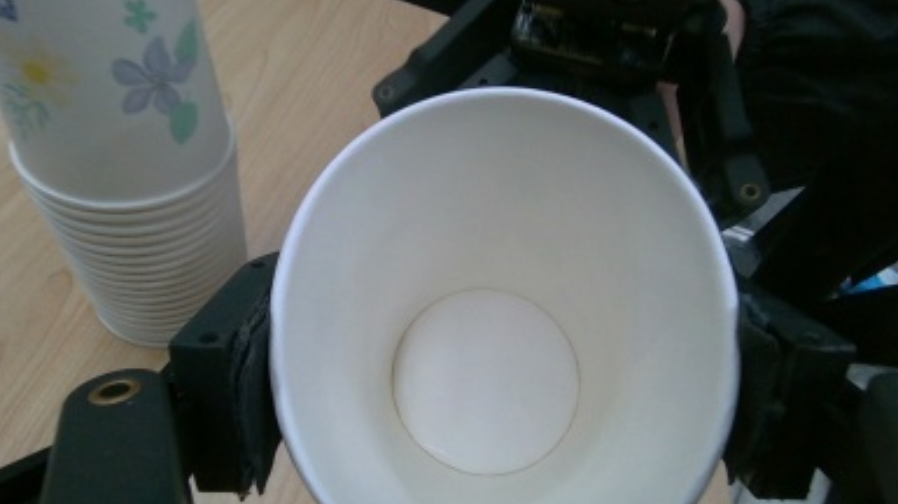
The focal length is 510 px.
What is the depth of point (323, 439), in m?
0.08
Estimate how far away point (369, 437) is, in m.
0.09
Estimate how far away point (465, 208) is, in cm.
10.5
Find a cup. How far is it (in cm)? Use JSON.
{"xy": [493, 229], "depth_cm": 11.1}
